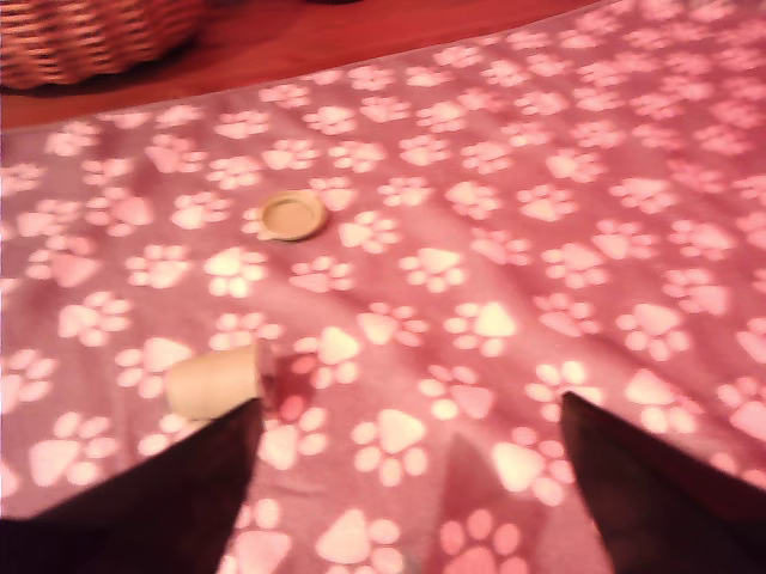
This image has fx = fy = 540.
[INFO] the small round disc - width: 3.9 cm.
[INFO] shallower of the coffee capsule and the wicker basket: The coffee capsule.
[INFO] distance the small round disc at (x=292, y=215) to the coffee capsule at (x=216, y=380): 12.7 cm.
